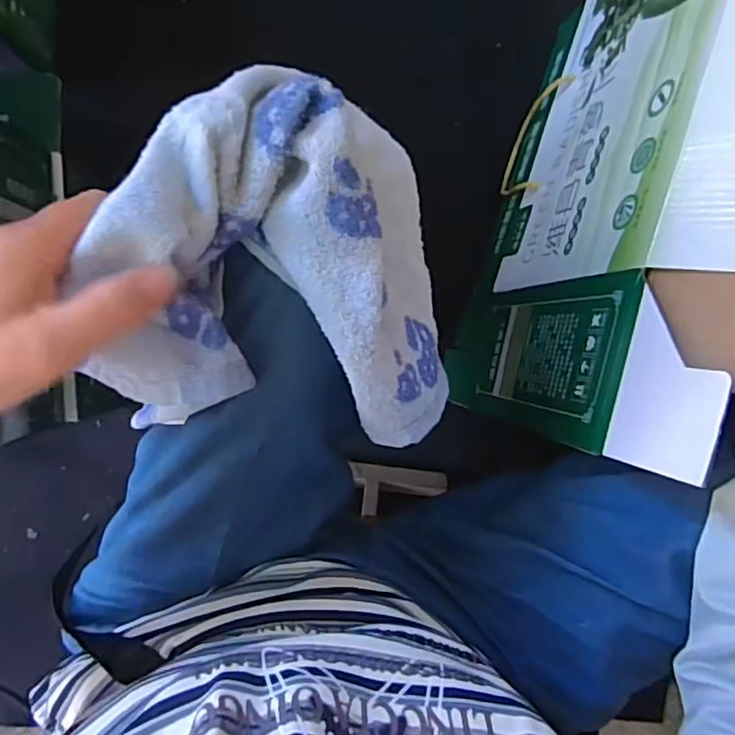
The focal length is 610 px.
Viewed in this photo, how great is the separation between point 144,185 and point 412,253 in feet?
0.561

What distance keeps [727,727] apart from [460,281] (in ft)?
1.824

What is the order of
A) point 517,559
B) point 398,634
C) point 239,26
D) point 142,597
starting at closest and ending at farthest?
point 398,634 → point 142,597 → point 517,559 → point 239,26

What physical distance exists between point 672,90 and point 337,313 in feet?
1.076

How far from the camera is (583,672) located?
0.412 m

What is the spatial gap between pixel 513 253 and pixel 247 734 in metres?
0.531

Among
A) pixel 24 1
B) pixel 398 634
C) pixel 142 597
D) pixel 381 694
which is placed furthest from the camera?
pixel 24 1

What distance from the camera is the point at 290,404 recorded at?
0.360 m

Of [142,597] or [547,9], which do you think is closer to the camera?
[142,597]

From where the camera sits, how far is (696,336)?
391 mm

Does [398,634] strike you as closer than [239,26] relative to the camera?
Yes

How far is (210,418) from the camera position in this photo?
35.5 cm

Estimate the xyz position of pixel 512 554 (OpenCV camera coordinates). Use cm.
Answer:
(10.8, 14.0, 45.4)

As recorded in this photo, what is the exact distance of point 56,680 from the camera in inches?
16.67

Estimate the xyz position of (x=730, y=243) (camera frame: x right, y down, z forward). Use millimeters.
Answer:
(221, -75, 370)

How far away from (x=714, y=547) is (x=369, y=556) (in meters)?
0.224

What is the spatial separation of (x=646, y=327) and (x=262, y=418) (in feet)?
0.832

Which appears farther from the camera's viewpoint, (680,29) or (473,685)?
(680,29)

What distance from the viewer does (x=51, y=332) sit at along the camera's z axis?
0.746ft

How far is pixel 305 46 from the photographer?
0.747m

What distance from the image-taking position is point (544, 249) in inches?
23.02

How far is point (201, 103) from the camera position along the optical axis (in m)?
0.279

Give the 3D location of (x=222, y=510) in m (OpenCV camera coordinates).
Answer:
(-0.091, 0.089, 0.381)
